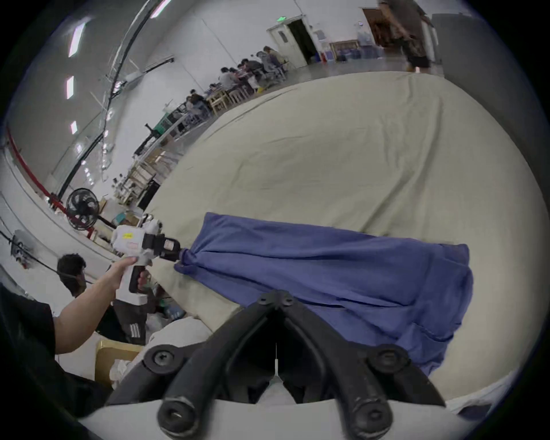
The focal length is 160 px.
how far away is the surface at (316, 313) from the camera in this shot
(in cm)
21.0 cm
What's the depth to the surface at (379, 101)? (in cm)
41.5 cm
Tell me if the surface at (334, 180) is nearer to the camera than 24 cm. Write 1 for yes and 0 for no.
0
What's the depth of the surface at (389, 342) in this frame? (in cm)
14.0 cm
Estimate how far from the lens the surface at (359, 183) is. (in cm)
29.2 cm
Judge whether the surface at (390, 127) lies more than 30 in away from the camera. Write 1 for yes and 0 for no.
0
